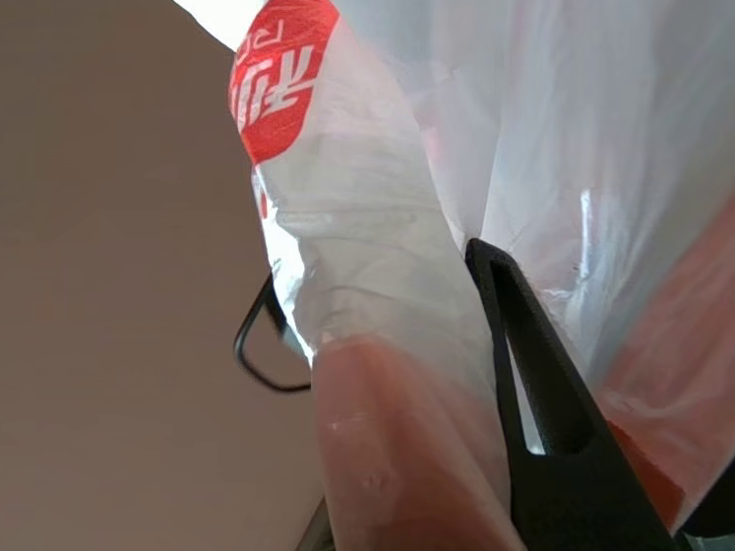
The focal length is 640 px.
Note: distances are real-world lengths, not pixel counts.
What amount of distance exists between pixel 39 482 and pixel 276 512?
261 mm

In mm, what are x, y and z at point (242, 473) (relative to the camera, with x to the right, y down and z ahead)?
(-143, 229, 743)

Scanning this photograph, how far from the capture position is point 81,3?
28.93 inches

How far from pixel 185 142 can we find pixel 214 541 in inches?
18.15

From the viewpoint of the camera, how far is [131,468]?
742 mm

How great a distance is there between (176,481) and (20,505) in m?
0.16

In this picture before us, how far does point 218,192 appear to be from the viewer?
775 mm

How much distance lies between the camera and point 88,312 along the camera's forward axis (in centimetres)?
73.9

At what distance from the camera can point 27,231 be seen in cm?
72.8

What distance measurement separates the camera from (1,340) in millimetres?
719

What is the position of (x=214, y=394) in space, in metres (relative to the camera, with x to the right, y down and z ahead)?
(-0.179, 0.140, 0.760)

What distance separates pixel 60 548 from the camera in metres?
0.73

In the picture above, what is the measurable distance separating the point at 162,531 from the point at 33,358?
0.24m

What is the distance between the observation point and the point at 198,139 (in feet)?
2.52

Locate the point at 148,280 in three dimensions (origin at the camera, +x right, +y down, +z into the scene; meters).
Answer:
(-0.252, 0.007, 0.757)

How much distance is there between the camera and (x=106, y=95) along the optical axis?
0.74 m

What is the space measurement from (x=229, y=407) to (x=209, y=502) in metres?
0.11

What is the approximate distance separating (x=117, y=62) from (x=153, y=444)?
1.434 feet
